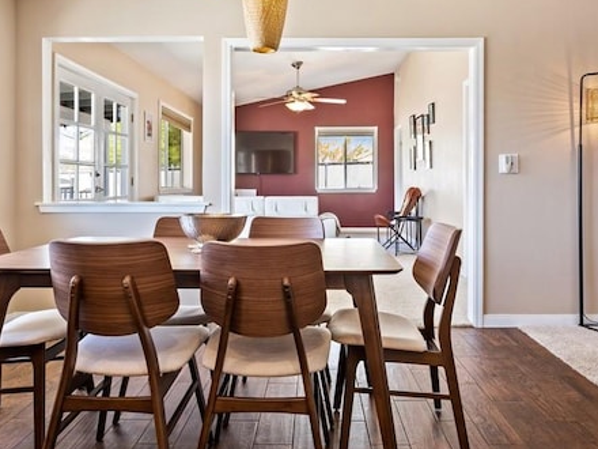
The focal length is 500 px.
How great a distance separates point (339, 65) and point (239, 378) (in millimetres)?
6616

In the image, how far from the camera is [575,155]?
356 cm

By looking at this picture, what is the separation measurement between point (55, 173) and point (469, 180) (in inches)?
124

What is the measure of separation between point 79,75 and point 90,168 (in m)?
0.95

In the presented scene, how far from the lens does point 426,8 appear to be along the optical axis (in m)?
3.57

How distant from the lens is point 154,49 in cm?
555

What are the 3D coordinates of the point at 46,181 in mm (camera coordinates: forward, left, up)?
(3796, 1847, 318)

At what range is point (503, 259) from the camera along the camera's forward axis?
3.63 meters

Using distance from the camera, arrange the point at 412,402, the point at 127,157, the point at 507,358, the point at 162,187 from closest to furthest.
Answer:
the point at 412,402 → the point at 507,358 → the point at 127,157 → the point at 162,187

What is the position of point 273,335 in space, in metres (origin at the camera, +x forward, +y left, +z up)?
(1.56, 0.08, -0.34)

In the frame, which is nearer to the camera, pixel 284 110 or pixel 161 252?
pixel 161 252

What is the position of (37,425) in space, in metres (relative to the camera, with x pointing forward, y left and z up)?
(1.90, 0.95, -0.73)

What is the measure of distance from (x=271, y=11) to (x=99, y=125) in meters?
3.85

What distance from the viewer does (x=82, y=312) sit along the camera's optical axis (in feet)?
5.27

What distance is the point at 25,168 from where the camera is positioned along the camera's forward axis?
3.76 m

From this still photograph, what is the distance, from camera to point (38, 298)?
12.8ft

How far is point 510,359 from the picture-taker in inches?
117

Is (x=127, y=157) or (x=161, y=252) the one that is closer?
(x=161, y=252)

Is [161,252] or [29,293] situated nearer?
[161,252]

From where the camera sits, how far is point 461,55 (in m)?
5.42

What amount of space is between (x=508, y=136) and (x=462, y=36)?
80 centimetres

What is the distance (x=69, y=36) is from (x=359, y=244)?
2777 millimetres

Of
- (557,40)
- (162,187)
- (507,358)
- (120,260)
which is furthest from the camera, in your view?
(162,187)
